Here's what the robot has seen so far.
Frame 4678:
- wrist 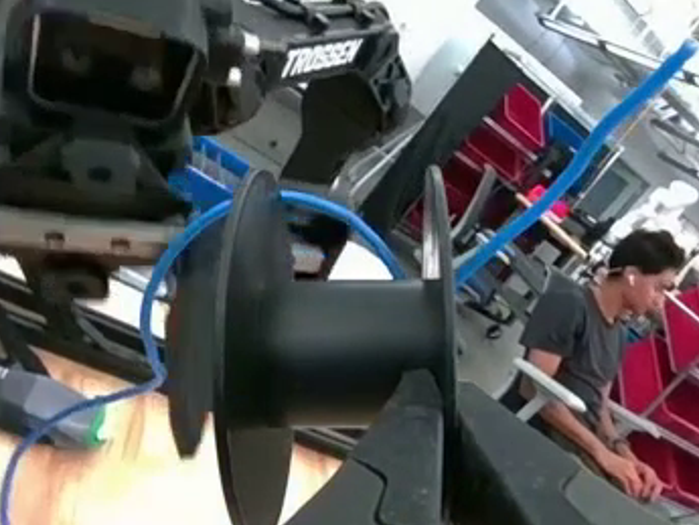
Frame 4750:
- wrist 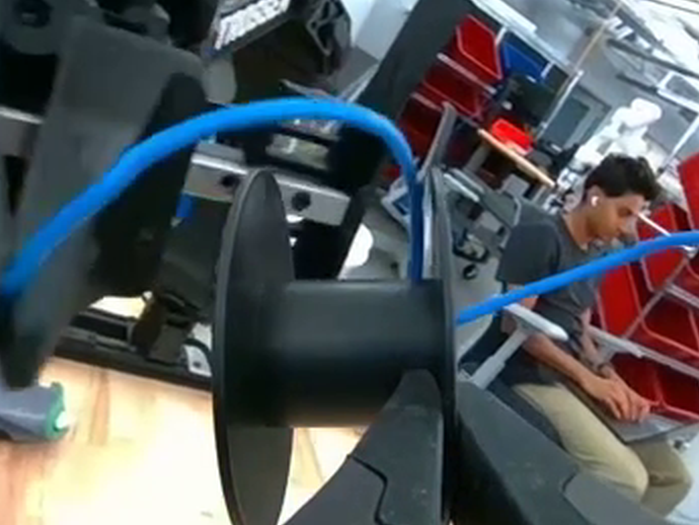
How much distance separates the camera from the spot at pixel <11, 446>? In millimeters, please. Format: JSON {"estimate_mm": 527}
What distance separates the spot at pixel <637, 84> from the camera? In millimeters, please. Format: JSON {"estimate_mm": 5045}
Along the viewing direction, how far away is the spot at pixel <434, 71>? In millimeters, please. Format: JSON {"estimate_mm": 4656}
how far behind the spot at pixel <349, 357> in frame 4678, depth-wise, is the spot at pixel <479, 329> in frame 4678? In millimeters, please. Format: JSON {"estimate_mm": 4463}
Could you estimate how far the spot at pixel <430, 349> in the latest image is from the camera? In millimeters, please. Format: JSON {"estimate_mm": 119}
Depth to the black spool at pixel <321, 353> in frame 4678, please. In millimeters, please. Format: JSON {"estimate_mm": 125}
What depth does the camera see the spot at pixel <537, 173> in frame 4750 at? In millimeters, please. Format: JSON {"estimate_mm": 4036}
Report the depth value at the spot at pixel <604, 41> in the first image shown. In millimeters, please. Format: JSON {"estimate_mm": 5266}
